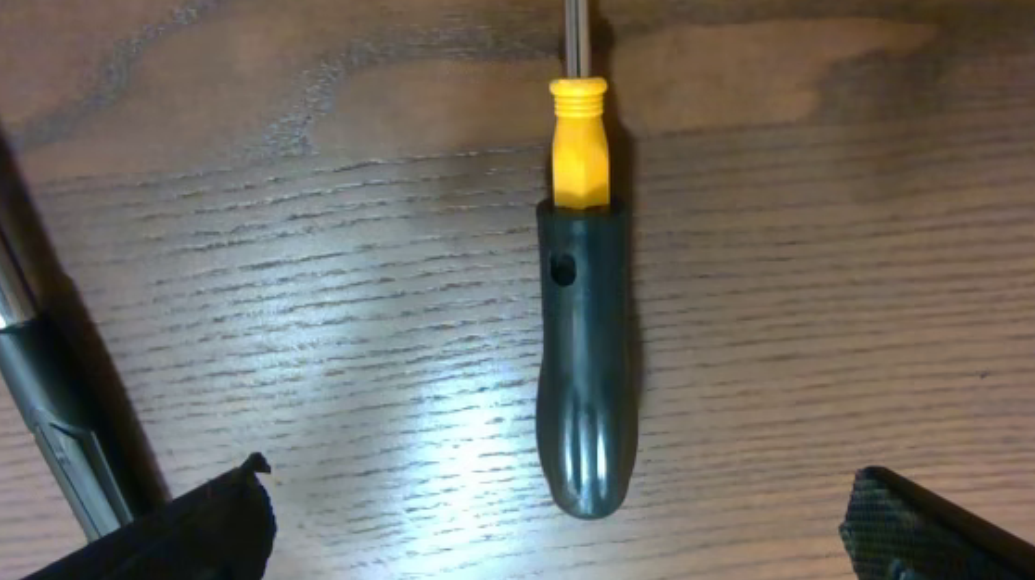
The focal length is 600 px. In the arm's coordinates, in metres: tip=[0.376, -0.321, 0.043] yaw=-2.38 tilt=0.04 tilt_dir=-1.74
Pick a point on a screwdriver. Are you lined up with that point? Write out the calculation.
Screwdriver: at (585, 378)
Spot straight below the gripper: (548, 388)
Gap right in the image ≈ 0.008 m
Gap up in the image ≈ 0.004 m
Image right, in the arm's axes = (cos(yaw), sin(yaw)) = (cos(-2.38), sin(-2.38)) = (-0.724, -0.690)
Image up, in the arm's axes = (-sin(yaw), cos(yaw)) = (0.690, -0.724)
Move = gap right × image right + gap up × image up = 0.008 × (-0.724, -0.690) + 0.004 × (0.690, -0.724) = (-0.003, -0.008) m
New position = tip + move = (0.376, -0.321) + (-0.003, -0.008) = (0.373, -0.329) m
Distance to move = √((-0.003)² + (-0.008)²) = 0.009 m
Lined up (within 0.02 m)? 0.009 < 0.02, so yes
